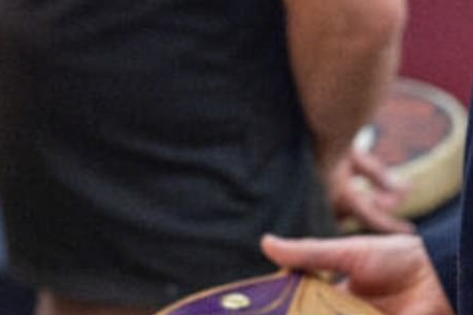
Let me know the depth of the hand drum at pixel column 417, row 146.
384cm
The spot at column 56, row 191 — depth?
300cm
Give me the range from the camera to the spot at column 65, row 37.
285cm
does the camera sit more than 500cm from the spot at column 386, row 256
No
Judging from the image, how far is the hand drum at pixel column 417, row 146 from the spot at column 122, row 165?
102cm
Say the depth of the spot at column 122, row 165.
295cm
